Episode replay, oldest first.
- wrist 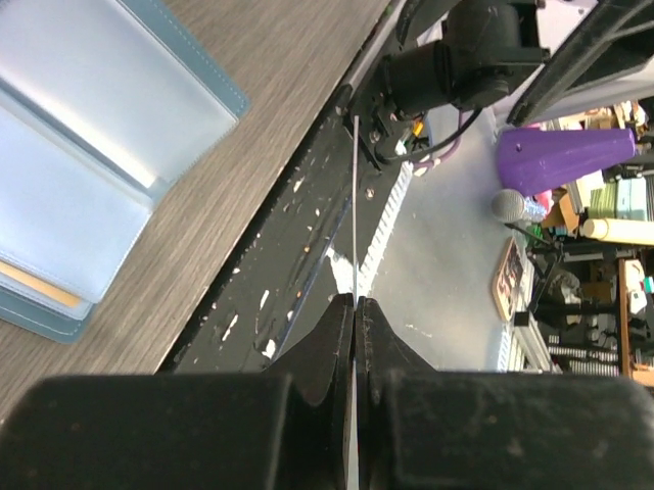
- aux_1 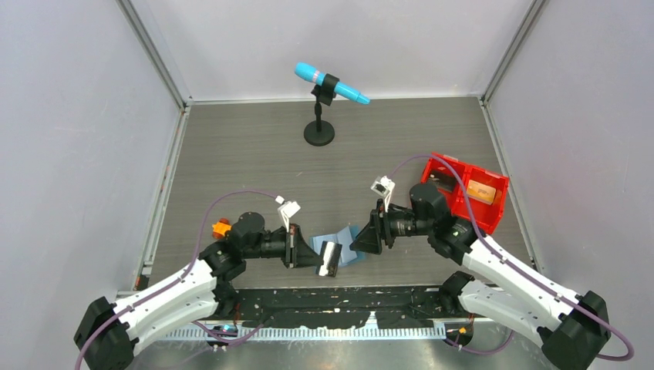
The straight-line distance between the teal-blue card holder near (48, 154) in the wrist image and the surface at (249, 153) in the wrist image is 5 inches.
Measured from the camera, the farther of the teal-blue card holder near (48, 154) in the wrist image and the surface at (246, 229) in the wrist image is the surface at (246, 229) in the wrist image.
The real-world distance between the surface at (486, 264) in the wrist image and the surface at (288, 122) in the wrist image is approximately 17 inches.
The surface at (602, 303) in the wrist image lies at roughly 122 inches from the camera.
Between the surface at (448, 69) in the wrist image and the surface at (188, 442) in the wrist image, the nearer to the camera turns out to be the surface at (188, 442) in the wrist image.
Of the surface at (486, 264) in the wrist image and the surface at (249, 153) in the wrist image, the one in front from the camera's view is the surface at (249, 153) in the wrist image.
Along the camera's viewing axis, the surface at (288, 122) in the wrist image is 13 inches out.
